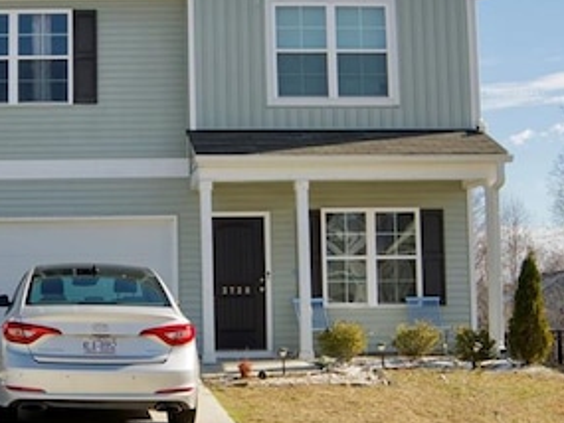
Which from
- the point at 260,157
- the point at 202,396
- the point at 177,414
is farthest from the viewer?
the point at 260,157

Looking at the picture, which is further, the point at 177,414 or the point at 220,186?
the point at 220,186

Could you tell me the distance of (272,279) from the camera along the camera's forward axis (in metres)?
16.7

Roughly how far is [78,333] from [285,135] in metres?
7.72

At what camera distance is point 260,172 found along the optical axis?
15.4 metres

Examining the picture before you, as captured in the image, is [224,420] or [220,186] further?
[220,186]

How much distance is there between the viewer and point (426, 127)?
1683cm

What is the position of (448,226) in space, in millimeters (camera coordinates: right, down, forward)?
(2484, 210, 17193)

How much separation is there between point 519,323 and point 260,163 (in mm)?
4110

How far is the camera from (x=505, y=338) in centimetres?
1626

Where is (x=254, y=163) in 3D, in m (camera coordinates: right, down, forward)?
(-0.38, -0.67, 15.27)

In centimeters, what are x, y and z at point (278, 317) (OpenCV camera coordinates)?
(-7, 156, 1666)

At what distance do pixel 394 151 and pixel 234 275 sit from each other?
10.0 ft

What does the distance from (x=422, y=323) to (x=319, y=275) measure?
1689 mm

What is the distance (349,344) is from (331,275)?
2374 mm

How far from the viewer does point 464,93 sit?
55.8 feet

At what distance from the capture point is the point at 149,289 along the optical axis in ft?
33.3

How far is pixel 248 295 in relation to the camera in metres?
16.7

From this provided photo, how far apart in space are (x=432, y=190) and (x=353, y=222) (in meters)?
1.28

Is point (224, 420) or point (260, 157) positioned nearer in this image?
point (224, 420)

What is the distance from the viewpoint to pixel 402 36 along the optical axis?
16872 millimetres

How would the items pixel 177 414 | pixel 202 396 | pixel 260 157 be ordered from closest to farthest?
1. pixel 177 414
2. pixel 202 396
3. pixel 260 157

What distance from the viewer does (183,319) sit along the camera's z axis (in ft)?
31.0
